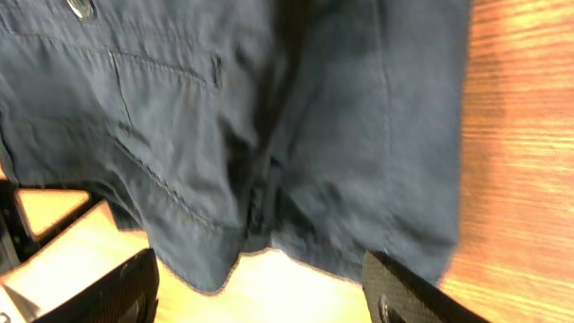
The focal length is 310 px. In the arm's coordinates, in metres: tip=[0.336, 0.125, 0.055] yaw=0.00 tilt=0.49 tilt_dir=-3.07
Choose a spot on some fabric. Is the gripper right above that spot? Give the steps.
Fabric: pixel (303, 126)
Spot straight below the gripper: (330, 174)
Error right in the picture ≈ -0.015 m
Error up in the picture ≈ 0.020 m
Picture right, in the arm's axes = (cos(yaw), sin(yaw)) = (cos(0.00), sin(0.00)) = (1.000, 0.000)
Picture up, in the arm's axes = (-sin(yaw), cos(yaw)) = (0.000, 1.000)
Move = error right · picture right + error up · picture up = -0.015 · (1.000, 0.000) + 0.020 · (0.000, 1.000) = (-0.015, 0.020) m
New position = tip + move = (0.336, 0.125) + (-0.015, 0.020) = (0.321, 0.145) m
Length of the move = √((-0.015)² + 0.020²) = 0.025 m
Lined up (within 0.02 m)? 0.025 ≥ 0.02, so no
